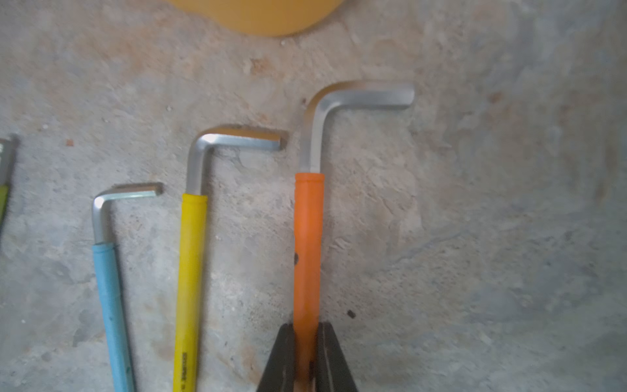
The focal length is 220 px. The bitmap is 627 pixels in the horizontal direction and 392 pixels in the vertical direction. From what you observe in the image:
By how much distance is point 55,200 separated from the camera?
99 millimetres

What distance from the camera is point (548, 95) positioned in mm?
85

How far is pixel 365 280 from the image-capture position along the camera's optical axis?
0.095 metres

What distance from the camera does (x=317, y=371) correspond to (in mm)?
77

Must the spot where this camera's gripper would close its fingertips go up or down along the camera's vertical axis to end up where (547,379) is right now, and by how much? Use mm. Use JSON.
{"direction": "down", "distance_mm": 21}

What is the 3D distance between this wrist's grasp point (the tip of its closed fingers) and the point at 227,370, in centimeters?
4.4

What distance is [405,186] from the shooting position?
3.57 inches

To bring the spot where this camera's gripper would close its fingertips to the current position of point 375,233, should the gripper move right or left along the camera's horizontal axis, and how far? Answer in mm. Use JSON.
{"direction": "right", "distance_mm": 29}

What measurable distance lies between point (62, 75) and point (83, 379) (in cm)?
13.1

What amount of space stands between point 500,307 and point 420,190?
0.059m

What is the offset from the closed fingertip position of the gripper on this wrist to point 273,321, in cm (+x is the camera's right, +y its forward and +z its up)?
(-1.5, 0.4, 0.1)

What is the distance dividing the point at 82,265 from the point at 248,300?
0.258 feet

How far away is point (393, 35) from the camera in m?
0.085

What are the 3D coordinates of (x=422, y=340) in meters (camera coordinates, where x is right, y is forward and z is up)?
(0.051, 0.097, -0.056)

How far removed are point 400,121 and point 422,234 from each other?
0.146 ft

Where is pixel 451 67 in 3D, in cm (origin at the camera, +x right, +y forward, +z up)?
(5.7, 8.5, 5.0)

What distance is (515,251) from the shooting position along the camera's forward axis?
9.1cm

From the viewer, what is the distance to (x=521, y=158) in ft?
0.287

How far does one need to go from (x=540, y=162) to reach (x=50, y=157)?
0.206 metres

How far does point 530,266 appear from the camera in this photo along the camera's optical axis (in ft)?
0.301

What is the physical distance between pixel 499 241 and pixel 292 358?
0.093m

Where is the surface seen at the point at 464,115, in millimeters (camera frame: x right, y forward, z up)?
(63, 87, 33)
